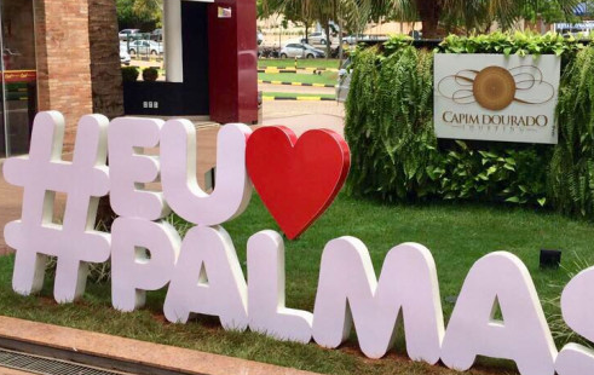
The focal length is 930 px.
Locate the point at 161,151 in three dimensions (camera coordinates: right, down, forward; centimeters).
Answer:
(-86, -23, 595)

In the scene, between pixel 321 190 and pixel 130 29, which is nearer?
pixel 321 190

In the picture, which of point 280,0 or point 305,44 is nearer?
point 280,0

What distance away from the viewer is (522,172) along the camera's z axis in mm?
9337

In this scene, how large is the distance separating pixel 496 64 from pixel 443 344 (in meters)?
4.82

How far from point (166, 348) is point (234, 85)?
522 inches

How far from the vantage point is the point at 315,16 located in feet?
42.9

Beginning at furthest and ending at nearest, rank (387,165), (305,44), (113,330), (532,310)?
(305,44) → (387,165) → (113,330) → (532,310)

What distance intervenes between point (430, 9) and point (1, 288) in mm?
10174

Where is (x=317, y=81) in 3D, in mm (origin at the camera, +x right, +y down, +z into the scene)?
(788, -4043, 35305)

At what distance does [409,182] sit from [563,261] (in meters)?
2.75

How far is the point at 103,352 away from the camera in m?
5.64

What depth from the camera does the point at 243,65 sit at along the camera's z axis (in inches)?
730

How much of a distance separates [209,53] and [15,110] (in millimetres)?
5419

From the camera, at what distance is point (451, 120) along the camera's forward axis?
31.4 ft

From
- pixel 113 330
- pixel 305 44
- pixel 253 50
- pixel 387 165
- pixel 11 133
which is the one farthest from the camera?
pixel 305 44

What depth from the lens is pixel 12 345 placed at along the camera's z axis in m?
5.98

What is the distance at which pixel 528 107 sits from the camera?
9113 mm

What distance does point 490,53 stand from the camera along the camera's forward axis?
9.36 metres

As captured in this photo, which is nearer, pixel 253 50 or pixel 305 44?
pixel 253 50

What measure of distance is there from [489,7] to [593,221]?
21.3 ft

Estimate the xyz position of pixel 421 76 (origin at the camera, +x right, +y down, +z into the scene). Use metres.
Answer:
(1.32, -1.17, 9.73)

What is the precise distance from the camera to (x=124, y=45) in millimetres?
22051
